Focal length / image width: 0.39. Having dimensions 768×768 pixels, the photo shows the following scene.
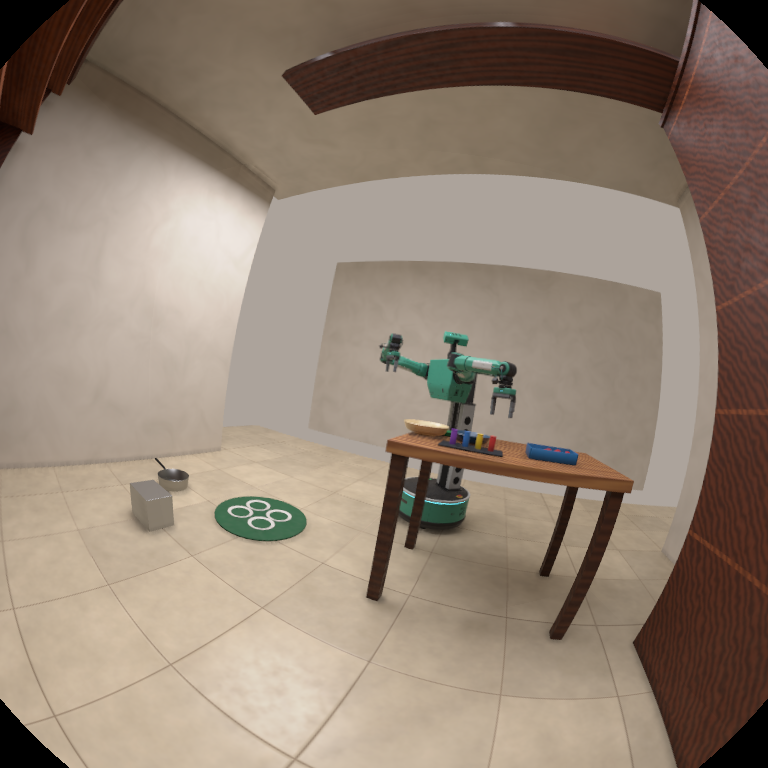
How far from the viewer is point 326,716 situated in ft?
1.571

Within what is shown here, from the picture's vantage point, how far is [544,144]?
65.17 inches

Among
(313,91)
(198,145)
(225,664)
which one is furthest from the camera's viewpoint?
(198,145)

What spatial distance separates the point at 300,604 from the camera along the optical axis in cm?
103.0

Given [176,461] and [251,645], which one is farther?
[176,461]

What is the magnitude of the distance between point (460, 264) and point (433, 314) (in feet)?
3.249

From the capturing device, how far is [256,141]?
2.068 m

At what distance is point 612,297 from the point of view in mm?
3654

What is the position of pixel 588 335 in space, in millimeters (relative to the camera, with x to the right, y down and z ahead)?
(3134, -743, 3805)

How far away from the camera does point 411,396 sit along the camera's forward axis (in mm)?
4780

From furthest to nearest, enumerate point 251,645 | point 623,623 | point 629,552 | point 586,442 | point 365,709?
1. point 586,442
2. point 629,552
3. point 623,623
4. point 251,645
5. point 365,709

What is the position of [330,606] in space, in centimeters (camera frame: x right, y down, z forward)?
(-23.8, 98.9, 105.9)

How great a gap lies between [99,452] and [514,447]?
3.020m

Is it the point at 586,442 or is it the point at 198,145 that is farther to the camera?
the point at 586,442

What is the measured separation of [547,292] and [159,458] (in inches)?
215.63

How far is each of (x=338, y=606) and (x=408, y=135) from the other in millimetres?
3297

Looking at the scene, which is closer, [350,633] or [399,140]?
[350,633]

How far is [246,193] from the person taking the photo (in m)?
2.613

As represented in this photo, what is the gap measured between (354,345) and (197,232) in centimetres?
333.7

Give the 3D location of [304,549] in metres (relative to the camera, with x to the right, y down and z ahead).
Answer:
(-0.460, 0.957, 1.507)

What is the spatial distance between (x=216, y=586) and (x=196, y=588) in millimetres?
97

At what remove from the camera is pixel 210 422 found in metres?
2.800

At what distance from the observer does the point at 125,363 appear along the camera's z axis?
5.988ft
